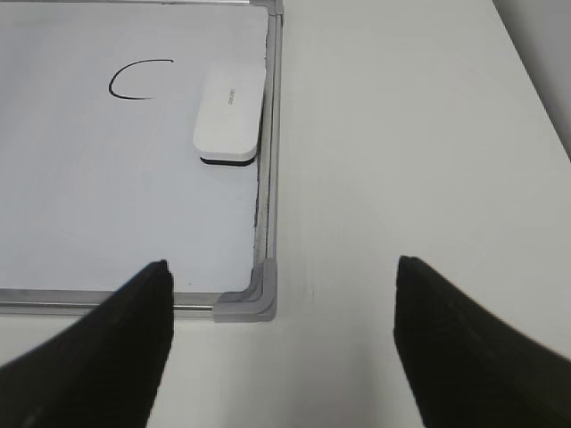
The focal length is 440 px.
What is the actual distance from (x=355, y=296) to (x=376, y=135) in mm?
181

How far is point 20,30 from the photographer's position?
54.9 cm

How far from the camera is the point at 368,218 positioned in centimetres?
39.0

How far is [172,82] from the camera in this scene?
1.616 feet

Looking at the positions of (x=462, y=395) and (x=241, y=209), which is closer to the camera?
(x=462, y=395)

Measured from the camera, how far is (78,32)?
1.796 ft

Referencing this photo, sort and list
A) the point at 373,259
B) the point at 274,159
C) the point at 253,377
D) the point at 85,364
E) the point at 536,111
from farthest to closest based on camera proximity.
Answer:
the point at 536,111 → the point at 274,159 → the point at 373,259 → the point at 253,377 → the point at 85,364

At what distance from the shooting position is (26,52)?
1.718ft

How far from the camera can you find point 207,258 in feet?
1.174

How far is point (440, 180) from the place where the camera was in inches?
16.41

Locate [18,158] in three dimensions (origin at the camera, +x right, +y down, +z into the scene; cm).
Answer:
(-25.8, -3.8, 42.4)

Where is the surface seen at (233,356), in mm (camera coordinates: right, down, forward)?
(-39, 115, 319)

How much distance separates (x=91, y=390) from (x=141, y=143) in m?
0.393

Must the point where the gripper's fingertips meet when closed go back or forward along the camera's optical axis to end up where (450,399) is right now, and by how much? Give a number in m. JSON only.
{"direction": "back", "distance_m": 0.032}

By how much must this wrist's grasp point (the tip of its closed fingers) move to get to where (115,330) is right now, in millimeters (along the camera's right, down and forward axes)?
(-31, 0, -38)

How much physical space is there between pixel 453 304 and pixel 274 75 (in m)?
0.442

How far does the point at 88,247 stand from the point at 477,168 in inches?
14.23

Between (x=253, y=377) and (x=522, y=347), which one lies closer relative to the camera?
(x=522, y=347)

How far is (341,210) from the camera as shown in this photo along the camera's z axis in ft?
1.296

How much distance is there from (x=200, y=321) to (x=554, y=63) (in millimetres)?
466

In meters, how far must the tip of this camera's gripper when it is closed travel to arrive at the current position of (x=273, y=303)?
0.218

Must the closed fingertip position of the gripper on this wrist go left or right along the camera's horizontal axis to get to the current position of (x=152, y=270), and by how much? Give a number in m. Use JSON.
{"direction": "left", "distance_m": 0.032}

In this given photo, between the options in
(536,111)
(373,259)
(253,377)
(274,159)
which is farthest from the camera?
(536,111)

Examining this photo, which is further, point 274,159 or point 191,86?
point 191,86

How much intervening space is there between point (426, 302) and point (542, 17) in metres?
0.547

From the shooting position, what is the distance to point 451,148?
44.2cm

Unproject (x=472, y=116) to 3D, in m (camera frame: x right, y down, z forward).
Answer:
(0.197, -0.087, 0.470)
